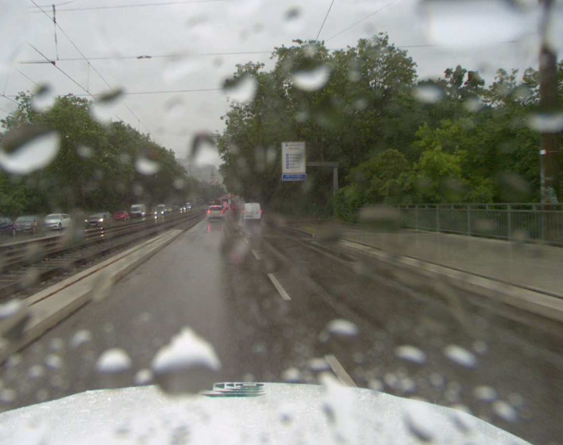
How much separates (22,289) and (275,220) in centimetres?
3148

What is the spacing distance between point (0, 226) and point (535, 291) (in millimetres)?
30839

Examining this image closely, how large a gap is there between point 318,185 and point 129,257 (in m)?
30.2

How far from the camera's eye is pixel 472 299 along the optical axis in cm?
800

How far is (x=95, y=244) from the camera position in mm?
18375

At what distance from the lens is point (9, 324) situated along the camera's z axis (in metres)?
5.35

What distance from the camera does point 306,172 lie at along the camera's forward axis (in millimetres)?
38913

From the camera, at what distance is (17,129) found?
51.0m

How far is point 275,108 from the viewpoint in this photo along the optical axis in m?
42.1

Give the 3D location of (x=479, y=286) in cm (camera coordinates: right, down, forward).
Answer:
(322, 104, 856)

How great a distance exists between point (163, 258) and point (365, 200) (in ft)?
62.7

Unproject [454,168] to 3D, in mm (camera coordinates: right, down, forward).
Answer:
(8458, -2721, 25368)

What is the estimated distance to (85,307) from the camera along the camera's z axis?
22.9ft

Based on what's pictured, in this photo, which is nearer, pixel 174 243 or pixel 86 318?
pixel 86 318

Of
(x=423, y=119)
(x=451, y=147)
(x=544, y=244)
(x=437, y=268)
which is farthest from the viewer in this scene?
(x=423, y=119)

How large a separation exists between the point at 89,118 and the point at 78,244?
4420 centimetres

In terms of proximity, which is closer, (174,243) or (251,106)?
(174,243)

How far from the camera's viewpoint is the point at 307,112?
4133 cm

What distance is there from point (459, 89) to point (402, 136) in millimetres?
11144

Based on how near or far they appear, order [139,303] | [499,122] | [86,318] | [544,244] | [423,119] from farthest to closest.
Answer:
1. [423,119]
2. [499,122]
3. [544,244]
4. [139,303]
5. [86,318]

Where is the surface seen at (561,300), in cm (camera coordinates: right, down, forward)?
(366, 101, 701)

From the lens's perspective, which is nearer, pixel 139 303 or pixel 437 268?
pixel 139 303

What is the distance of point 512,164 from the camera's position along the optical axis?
26.7 metres
